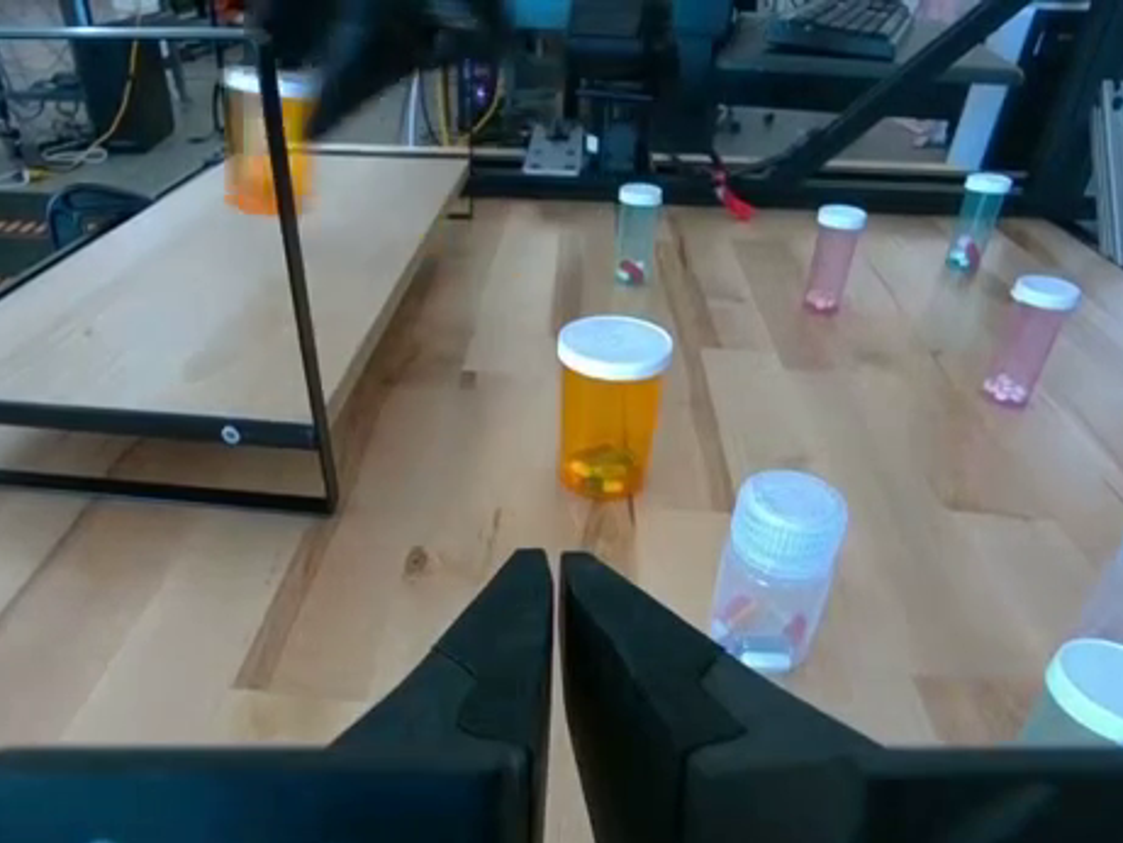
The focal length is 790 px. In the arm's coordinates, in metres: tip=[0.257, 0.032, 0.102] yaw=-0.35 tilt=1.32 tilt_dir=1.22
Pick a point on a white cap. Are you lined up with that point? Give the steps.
White cap: pixel (1114, 685)
Spot straight below the gripper: below the picture
Gap right in the picture ≈ 0.134 m
Gap up in the picture ≈ 0.037 m
Picture right, in the arm's axes = (cos(yaw), sin(yaw)) = (cos(-0.35), sin(-0.35)) = (0.939, -0.343)
Picture up, in the arm's axes = (-sin(yaw), cos(yaw)) = (0.343, 0.939)
Move = gap right * picture right + gap up * picture up = 0.134 * (0.939, -0.343) + 0.037 * (0.343, 0.939) = (0.139, -0.011) m
New position = tip + move = (0.257, 0.032) + (0.139, -0.011) = (0.396, 0.021) m
Length of the move = sqrt(0.139^2 + (-0.011)^2) = 0.139 m
Lined up (within 0.02 m)? 0.139 >= 0.02, so no
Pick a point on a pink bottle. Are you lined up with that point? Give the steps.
Pink bottle: pixel (1048, 296)
Spot straight below the gripper: below the picture
Gap right in the picture ≈ 0.249 m
Gap up in the picture ≈ 0.257 m
Picture right, in the arm's axes = (cos(yaw), sin(yaw)) = (cos(-0.35), sin(-0.35)) = (0.939, -0.343)
Picture up, in the arm's axes = (-sin(yaw), cos(yaw)) = (0.343, 0.939)
Move = gap right * picture right + gap up * picture up = 0.249 * (0.939, -0.343) + 0.257 * (0.343, 0.939) = (0.322, 0.156) m
New position = tip + move = (0.257, 0.032) + (0.322, 0.156) = (0.579, 0.188) m
Length of the move = sqrt(0.322^2 + 0.156^2) = 0.358 m
Lined up (within 0.02 m)? 0.358 >= 0.02, so no
